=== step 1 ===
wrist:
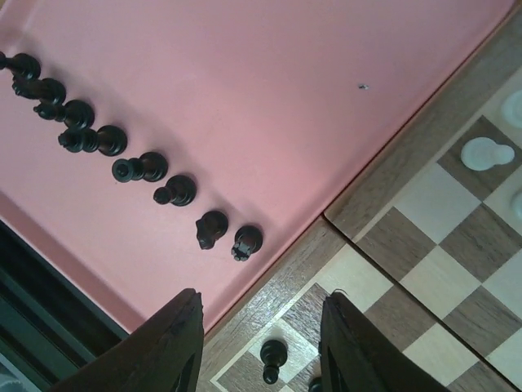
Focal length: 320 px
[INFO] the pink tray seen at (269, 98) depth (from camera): 0.19 m
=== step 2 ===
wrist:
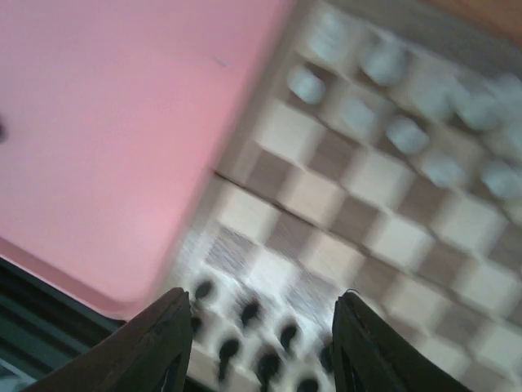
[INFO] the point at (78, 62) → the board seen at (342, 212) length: 0.22 m
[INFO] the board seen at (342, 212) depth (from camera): 0.20 m
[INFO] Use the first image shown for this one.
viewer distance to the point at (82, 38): 0.20 m
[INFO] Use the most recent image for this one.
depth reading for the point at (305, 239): 0.21 m
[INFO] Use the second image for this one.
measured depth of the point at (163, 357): 0.07 m
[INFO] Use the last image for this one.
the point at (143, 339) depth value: 0.06 m
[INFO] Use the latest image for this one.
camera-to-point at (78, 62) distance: 0.23 m
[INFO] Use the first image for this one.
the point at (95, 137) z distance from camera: 0.18 m
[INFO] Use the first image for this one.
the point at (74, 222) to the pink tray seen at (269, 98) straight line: 0.15 m
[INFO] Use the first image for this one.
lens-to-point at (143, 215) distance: 0.21 m
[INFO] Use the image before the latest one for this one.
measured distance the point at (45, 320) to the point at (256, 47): 0.24 m
